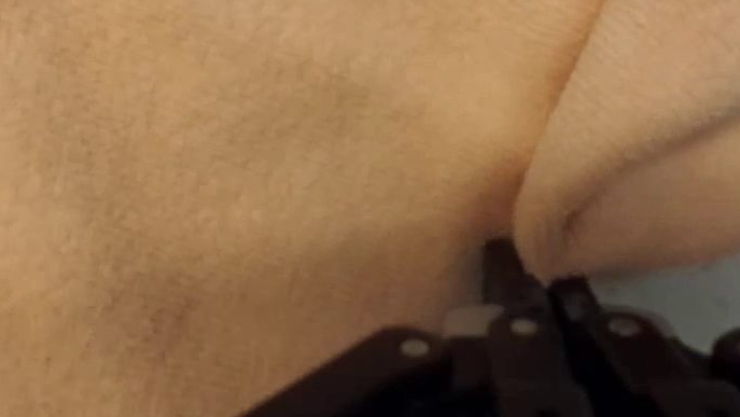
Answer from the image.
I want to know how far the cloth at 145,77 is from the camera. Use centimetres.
Around 14.7 centimetres.
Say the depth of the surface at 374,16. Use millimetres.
Around 155 millimetres.
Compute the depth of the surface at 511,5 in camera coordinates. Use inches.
Around 6.3 inches.
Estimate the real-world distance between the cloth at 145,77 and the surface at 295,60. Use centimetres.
Around 2.8 centimetres.
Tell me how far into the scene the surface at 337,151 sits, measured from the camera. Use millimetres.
Around 157 millimetres.
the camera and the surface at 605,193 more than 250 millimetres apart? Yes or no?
No.
